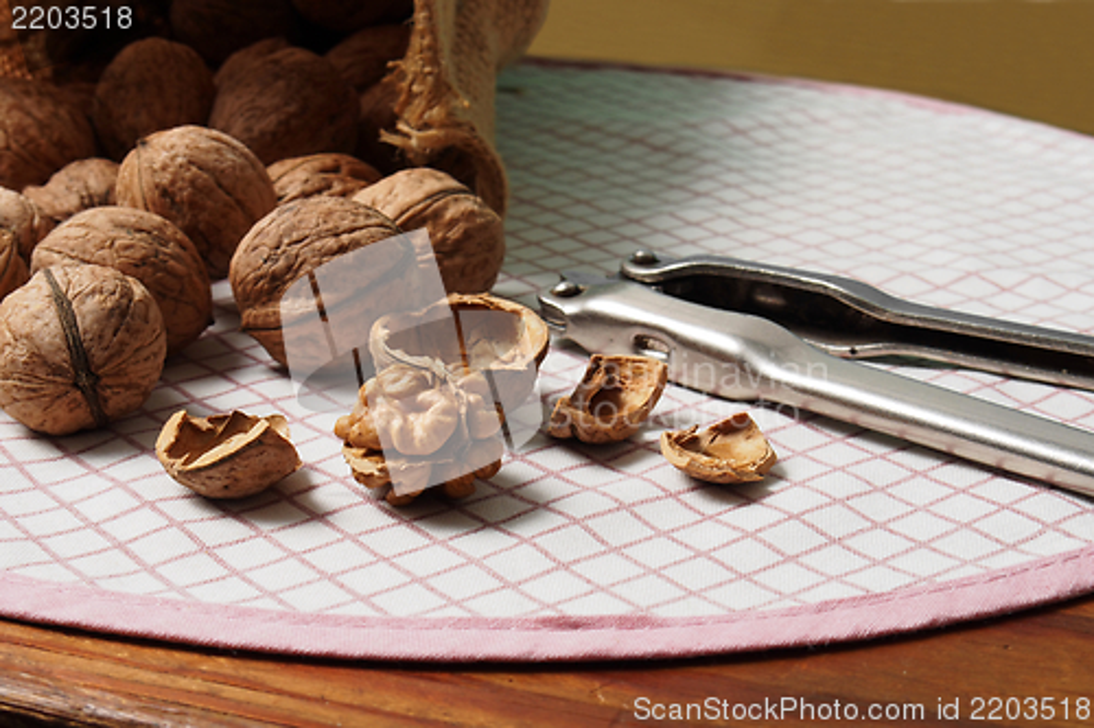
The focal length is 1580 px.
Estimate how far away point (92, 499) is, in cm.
33.5
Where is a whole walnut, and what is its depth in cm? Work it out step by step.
Position in the image: (141, 263)
Edges: (66, 221), (211, 304)
Size in the image = √((211 - 66)² + (304 - 221)²) = 167 px
Actual size ≈ 4.1 cm
Depth = focal length × actual size / size in the image = 1580 × 4.1 / 167 = 38.8 cm
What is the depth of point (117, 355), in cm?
35.5
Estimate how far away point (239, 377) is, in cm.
38.9
